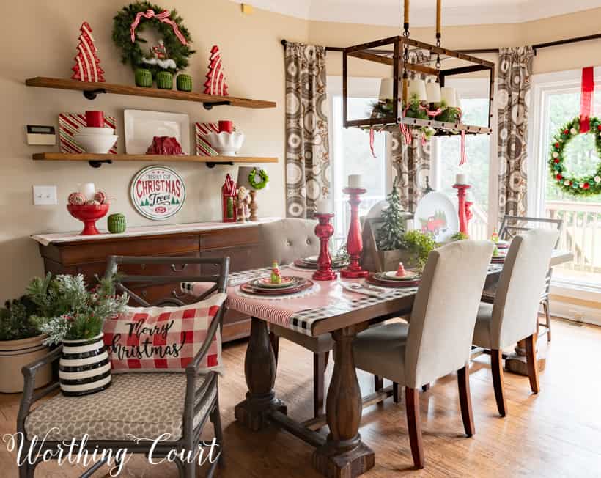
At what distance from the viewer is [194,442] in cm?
163

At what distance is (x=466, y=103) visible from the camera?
4953mm

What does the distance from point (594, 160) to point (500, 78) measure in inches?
42.5

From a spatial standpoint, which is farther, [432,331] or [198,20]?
[198,20]

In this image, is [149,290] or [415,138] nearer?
[149,290]

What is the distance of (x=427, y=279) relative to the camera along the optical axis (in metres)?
2.04

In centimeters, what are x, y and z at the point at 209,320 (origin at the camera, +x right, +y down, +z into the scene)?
(-33, 30, 189)

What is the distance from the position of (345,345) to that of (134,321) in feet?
2.75

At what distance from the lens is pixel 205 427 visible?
2.59 meters

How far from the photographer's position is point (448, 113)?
265 cm

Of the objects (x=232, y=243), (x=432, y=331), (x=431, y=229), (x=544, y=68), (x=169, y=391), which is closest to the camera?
(x=169, y=391)

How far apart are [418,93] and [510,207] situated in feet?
8.32

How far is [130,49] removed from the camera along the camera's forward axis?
136 inches

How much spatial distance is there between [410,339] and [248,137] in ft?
8.77

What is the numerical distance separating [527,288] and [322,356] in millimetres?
1124

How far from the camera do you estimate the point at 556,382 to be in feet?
10.0

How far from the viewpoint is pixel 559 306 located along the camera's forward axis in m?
4.52

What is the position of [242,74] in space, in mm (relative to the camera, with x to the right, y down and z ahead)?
(-481, -1358, 4219)

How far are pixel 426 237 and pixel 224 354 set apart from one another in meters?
1.77

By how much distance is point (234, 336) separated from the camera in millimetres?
3742

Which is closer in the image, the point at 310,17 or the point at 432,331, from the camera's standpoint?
the point at 432,331

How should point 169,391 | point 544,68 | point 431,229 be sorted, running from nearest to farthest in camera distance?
point 169,391 < point 431,229 < point 544,68

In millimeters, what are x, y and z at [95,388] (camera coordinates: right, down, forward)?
(-700, 510, 1746)
